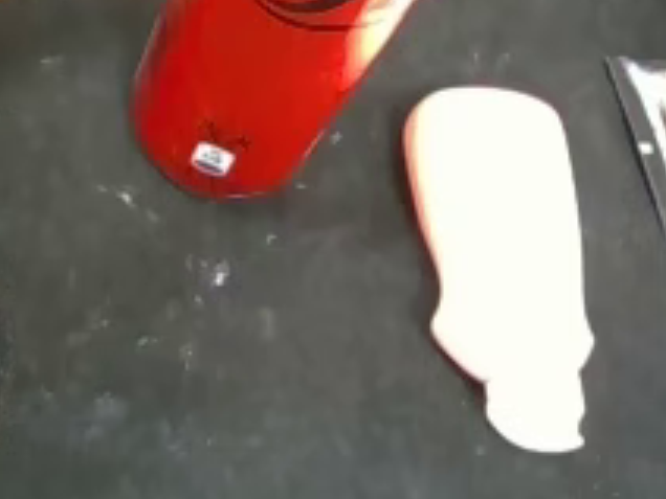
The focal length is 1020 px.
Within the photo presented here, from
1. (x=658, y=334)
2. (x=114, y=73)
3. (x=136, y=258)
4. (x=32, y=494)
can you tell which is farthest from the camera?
(x=658, y=334)

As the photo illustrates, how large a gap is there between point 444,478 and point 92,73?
0.16 meters

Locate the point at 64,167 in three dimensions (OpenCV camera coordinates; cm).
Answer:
(-7.7, -2.3, 29.1)

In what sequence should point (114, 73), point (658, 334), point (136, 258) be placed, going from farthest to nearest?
point (658, 334) > point (114, 73) > point (136, 258)

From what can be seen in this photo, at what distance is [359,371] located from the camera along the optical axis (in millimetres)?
300

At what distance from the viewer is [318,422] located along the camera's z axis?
0.29 m

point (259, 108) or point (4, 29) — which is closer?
point (259, 108)

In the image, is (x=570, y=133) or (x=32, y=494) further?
(x=570, y=133)

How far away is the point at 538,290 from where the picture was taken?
311 millimetres

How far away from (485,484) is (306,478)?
57 mm

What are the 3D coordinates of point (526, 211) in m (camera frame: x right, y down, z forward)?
(0.060, -0.011, 0.320)

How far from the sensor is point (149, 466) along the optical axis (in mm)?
264

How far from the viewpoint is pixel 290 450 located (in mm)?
281

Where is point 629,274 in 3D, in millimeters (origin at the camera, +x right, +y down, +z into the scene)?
(104, 9, 359)

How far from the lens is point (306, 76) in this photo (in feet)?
0.84

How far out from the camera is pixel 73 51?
30.9 centimetres

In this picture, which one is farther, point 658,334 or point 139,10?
point 658,334

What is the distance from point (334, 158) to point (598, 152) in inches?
4.26

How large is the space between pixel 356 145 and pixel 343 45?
0.09m

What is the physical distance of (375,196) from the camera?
1.080 ft

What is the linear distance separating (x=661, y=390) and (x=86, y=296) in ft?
0.63

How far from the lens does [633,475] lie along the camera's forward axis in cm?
32.3

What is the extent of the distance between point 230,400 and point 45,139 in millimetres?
92
